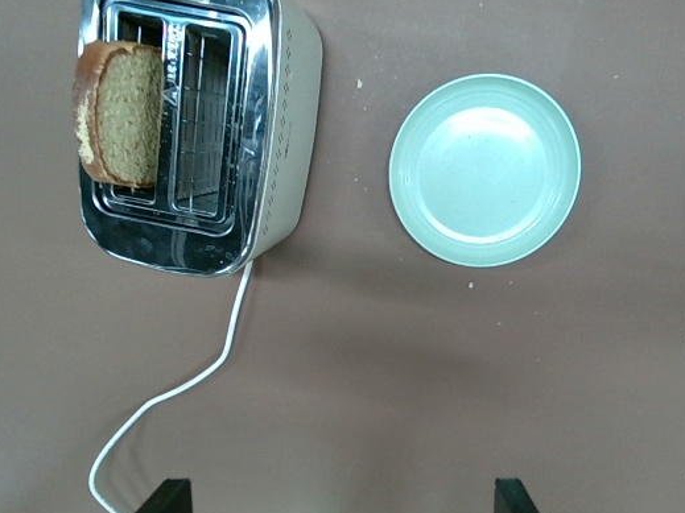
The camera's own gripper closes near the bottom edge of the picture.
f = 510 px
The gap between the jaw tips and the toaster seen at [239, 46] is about 33.3 cm.
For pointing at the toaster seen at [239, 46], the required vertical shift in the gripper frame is up.
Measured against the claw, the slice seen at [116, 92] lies left.
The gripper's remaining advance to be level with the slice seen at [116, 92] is 21.7 cm.
